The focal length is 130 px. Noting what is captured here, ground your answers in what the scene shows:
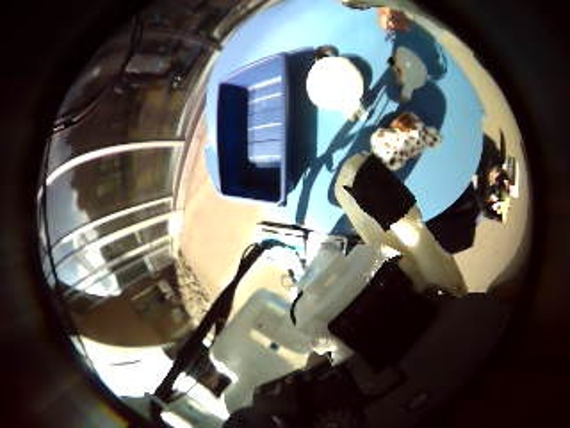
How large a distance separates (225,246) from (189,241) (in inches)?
56.01

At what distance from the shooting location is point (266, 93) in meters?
0.336

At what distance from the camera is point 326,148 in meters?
0.327

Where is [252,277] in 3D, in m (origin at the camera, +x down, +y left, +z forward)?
(1.010, 0.487, 1.888)

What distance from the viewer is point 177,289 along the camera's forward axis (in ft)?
13.996

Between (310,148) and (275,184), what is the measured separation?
15.2 centimetres

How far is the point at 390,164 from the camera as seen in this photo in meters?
0.215

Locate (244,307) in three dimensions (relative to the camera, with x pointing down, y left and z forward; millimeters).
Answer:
(196, 79, 229)

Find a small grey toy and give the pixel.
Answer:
(408,63)

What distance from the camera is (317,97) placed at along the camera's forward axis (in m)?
0.226

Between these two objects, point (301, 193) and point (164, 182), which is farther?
point (164, 182)

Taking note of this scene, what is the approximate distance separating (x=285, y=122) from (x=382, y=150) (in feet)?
0.679

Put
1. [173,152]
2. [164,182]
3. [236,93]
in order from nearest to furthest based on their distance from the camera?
[236,93]
[173,152]
[164,182]

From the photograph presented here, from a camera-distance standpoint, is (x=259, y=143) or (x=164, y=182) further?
(x=164, y=182)

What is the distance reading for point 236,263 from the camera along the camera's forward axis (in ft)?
6.524

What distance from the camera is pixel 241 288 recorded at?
7.079 ft

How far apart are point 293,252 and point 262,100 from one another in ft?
1.783

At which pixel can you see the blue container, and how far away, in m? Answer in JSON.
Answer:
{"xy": [268, 98], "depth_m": 0.340}

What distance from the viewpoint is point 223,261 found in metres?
2.152

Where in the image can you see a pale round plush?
(333, 81)
